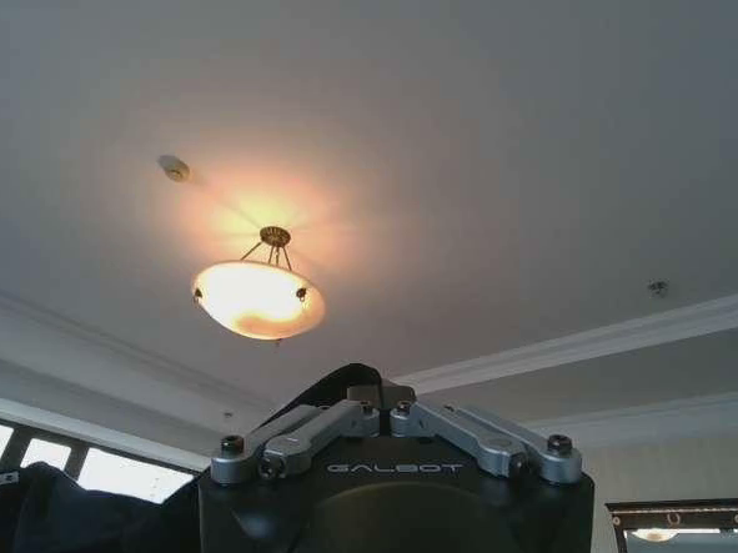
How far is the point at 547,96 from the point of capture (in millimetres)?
1557

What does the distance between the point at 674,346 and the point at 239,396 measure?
3114 mm

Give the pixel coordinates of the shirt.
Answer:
(59, 527)

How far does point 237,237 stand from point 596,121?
1.55 meters

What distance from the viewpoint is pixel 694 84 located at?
4.869ft

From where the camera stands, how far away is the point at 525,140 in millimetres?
1707

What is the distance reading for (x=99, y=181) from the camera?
2042 mm

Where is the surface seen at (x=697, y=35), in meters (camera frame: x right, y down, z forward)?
(0.900, -0.662, 1.368)

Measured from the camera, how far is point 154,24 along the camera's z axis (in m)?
1.46

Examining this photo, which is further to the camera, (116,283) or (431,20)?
(116,283)

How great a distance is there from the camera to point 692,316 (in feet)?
8.12

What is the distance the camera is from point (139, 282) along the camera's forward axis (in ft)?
8.84

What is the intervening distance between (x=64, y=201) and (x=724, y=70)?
252.4 cm

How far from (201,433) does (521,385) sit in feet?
10.18

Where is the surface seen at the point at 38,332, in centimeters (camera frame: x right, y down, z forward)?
(-223.2, 37.9, 320.5)

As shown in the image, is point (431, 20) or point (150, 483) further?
point (150, 483)

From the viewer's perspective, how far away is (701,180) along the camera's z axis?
5.875ft

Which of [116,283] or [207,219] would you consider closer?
[207,219]
